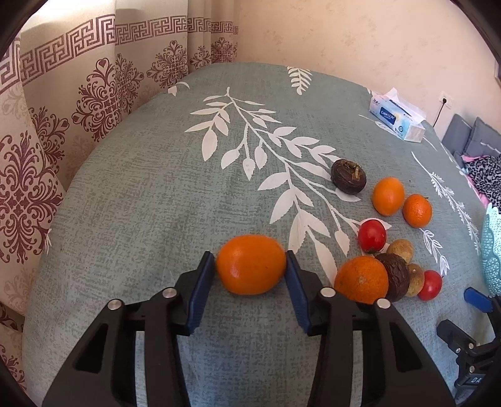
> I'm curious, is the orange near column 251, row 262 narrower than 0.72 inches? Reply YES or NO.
NO
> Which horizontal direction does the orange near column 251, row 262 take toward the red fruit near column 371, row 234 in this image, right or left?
right
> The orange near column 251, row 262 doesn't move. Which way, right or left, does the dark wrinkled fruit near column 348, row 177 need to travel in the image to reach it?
left
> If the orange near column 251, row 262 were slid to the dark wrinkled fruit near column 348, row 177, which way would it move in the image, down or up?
up
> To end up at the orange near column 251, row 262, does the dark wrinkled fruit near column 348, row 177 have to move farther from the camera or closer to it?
closer
